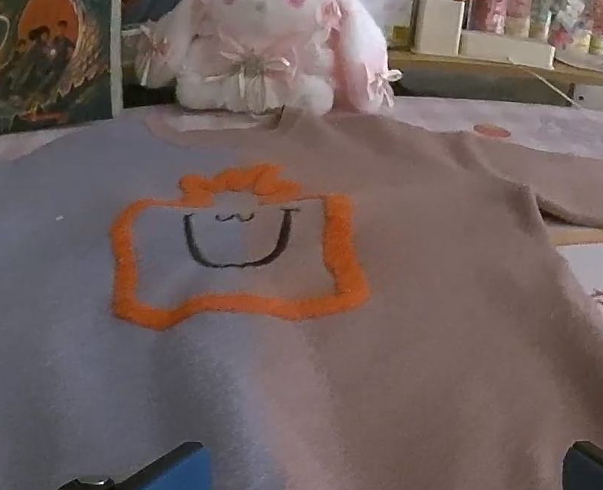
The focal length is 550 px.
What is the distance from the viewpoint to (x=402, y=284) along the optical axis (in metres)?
0.285

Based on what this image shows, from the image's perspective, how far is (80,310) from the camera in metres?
0.264

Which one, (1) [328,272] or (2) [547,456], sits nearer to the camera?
(2) [547,456]

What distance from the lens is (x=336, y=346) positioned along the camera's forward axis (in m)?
0.247

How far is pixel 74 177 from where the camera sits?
1.251 ft

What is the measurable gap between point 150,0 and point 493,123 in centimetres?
40.5

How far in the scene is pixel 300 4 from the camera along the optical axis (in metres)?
0.479

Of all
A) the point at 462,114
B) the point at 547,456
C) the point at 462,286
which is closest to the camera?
the point at 547,456

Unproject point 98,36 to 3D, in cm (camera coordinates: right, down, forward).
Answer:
(-20.0, -20.3, 49.2)

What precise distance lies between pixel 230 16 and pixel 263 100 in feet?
0.285

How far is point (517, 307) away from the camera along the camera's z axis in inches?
10.46

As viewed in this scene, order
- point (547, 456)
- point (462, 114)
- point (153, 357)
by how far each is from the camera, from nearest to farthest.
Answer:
point (547, 456) → point (153, 357) → point (462, 114)

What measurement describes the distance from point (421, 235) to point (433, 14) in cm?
40.2

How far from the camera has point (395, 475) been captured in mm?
187

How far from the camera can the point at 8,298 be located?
0.894 feet

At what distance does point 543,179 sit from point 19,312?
38.1 centimetres

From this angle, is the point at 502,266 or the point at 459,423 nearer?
the point at 459,423

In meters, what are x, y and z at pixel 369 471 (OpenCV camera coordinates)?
(0.023, 0.081, 0.189)

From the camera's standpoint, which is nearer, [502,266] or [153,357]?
[153,357]

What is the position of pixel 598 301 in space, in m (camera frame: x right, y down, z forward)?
(0.170, 0.030, 0.289)

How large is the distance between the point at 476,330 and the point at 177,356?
13.9 cm

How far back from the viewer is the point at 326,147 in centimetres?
44.5

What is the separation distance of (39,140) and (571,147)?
1.717ft
